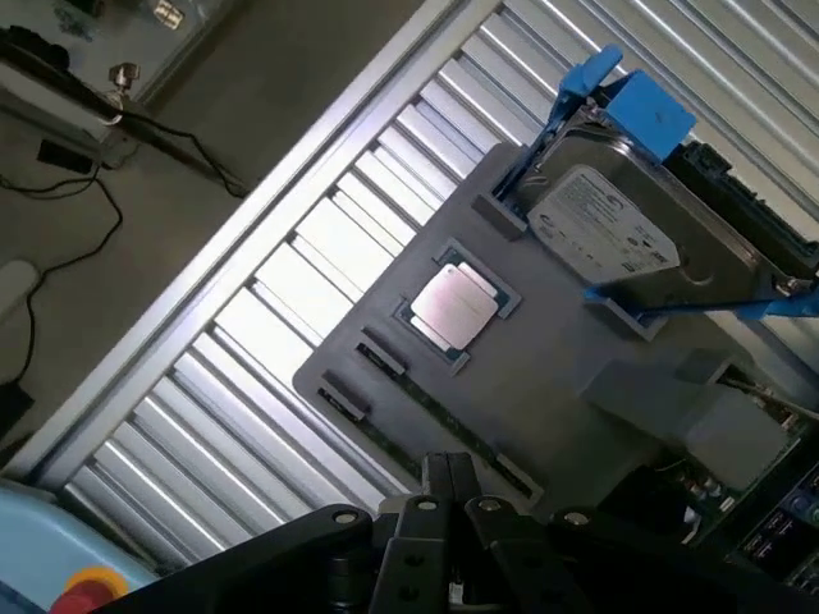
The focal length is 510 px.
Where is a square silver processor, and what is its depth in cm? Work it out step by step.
Position in the image: (453, 307)
Edge pixels: (427, 337), (481, 276)
Span in pixels = sqrt((481 - 427)^2 + (337 - 276)^2) = 81 px
Real span ≈ 4.9 cm
Distance from the camera = focal length * real span / span in pixels = 510 * 4.9 / 81 = 30.9 cm
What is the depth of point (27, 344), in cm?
123.6
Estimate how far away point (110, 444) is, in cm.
33.3
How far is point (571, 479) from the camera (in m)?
0.315
